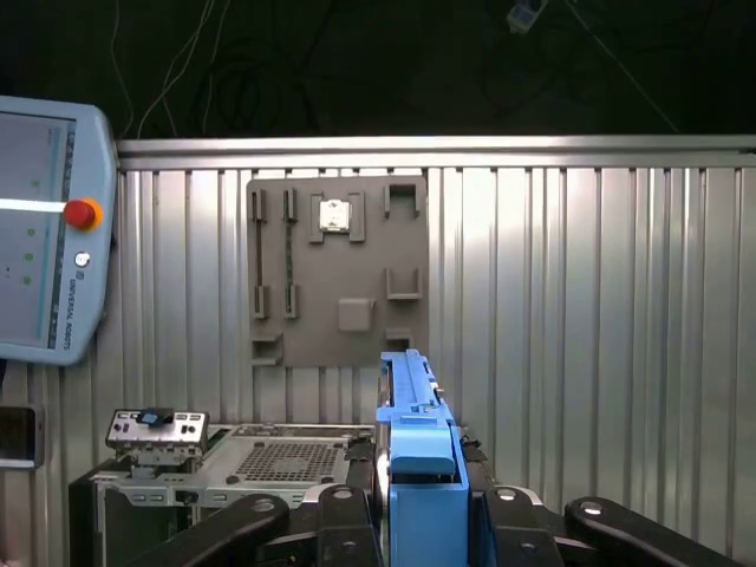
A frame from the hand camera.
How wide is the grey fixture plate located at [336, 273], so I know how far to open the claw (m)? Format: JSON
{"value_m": 0.205}

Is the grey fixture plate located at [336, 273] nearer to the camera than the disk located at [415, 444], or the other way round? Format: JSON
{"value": "disk"}

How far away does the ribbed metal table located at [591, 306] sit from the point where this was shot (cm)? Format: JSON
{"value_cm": 53.9}

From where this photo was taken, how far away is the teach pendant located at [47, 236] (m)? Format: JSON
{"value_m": 0.523}

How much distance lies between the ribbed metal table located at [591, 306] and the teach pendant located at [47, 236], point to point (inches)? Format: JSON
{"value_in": 24.6}

